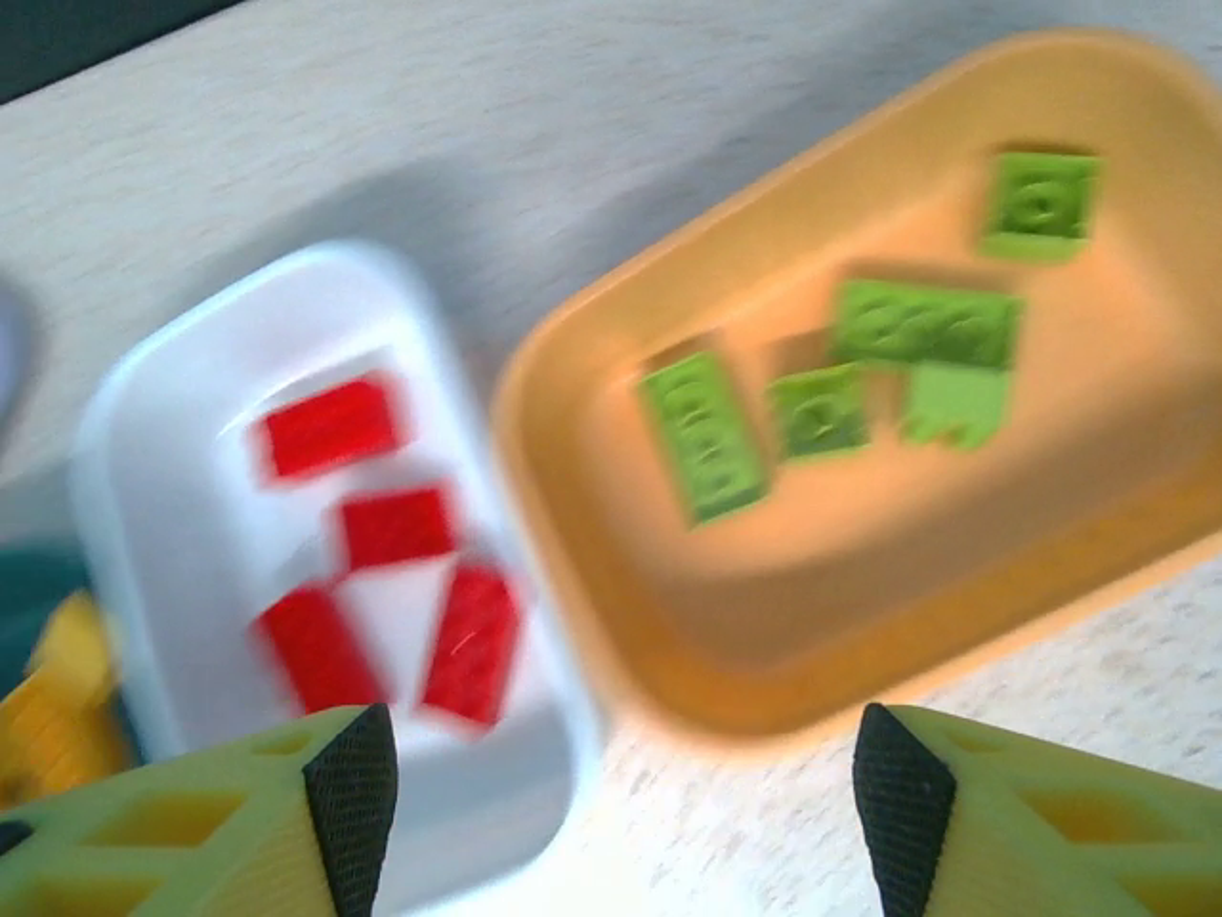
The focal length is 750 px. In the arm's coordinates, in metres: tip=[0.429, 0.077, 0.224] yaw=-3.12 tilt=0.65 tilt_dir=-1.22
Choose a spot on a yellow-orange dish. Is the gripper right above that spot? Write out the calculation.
Yellow-orange dish: at (575, 497)
Spot straight below the gripper: (751, 631)
Error right in the image ≈ -0.065 m
Error up in the image ≈ 0.052 m
Image right, in the arm's axes = (cos(yaw), sin(yaw)) = (cos(-3.12), sin(-3.12)) = (-1.000, -0.022)
Image up, in the arm's axes = (-sin(yaw), cos(yaw)) = (0.022, -1.000)
Move = error right * image right + error up * image up = -0.065 * (-1.000, -0.022) + 0.052 * (0.022, -1.000) = (0.066, -0.051) m
Target = tip + move = (0.429, 0.077) + (0.066, -0.051) = (0.495, 0.026) m
Length of the move = sqrt(0.066^2 + (-0.051)^2) = 0.083 m
Lined up (within 0.02 m)? 0.083 >= 0.02, so no
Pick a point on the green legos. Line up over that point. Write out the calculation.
Green legos: at (821, 409)
Spot straight below the gripper: (751, 631)
Error right in the image ≈ 0.031 m
Error up in the image ≈ 0.081 m
Image right, in the arm's axes = (cos(yaw), sin(yaw)) = (cos(-3.12), sin(-3.12)) = (-1.000, -0.022)
Image up, in the arm's axes = (-sin(yaw), cos(yaw)) = (0.022, -1.000)
Move = error right * image right + error up * image up = 0.031 * (-1.000, -0.022) + 0.081 * (0.022, -1.000) = (-0.029, -0.082) m
Target = tip + move = (0.429, 0.077) + (-0.029, -0.082) = (0.400, -0.005) m
Length of the move = sqrt((-0.029)^2 + (-0.082)^2) = 0.087 m
Lined up to begin with (within 0.02 m)? 0.087 >= 0.02, so no
